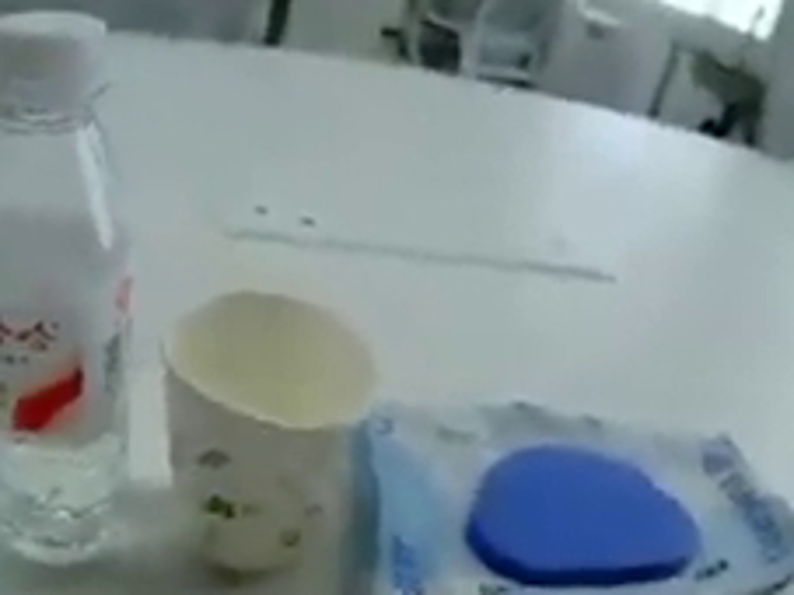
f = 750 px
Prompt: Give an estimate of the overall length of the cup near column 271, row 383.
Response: about 9.6 cm

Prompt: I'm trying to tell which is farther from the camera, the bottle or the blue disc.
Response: the blue disc

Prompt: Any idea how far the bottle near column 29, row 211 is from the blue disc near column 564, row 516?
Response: about 23.5 cm

